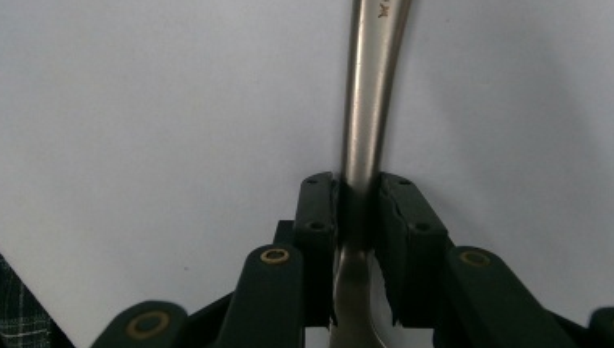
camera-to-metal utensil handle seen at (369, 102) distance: 9 cm
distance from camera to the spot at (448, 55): 9 cm
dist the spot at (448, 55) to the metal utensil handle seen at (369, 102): 3 cm
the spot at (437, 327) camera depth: 7 cm
